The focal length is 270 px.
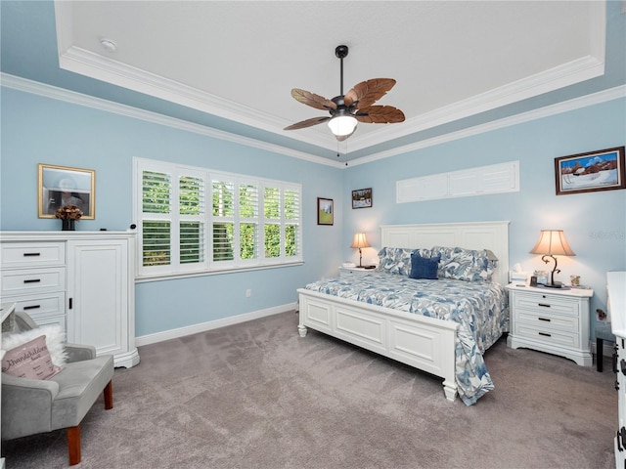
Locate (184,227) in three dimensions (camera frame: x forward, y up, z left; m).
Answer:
(3.69, 0.10, 1.75)

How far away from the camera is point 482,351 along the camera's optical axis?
105 inches

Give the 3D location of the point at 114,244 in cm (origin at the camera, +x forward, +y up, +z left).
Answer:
(272, -10, 199)

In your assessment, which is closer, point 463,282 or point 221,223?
point 463,282

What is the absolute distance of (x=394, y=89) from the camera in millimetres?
3248

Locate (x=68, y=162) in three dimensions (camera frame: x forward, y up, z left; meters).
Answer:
(2.89, 0.76, 2.59)

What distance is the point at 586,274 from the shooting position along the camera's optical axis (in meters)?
3.09

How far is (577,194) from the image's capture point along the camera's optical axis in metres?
3.16

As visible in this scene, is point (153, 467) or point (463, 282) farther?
point (463, 282)

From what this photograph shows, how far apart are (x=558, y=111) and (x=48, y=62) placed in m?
5.35

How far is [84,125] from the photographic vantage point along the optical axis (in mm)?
2980

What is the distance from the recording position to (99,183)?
120 inches

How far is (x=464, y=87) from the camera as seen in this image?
321cm

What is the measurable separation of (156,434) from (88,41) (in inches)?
127

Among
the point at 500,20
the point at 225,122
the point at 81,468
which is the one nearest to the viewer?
the point at 81,468

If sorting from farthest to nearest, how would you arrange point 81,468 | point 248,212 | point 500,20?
point 248,212 > point 500,20 > point 81,468

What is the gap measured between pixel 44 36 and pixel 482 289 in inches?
183

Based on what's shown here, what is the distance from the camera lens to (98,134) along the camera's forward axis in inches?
120

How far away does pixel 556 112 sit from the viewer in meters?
3.28

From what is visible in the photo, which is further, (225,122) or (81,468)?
(225,122)

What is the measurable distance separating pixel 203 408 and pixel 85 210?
2.45 meters

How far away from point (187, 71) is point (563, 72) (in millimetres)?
3925

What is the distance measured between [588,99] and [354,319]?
3615mm
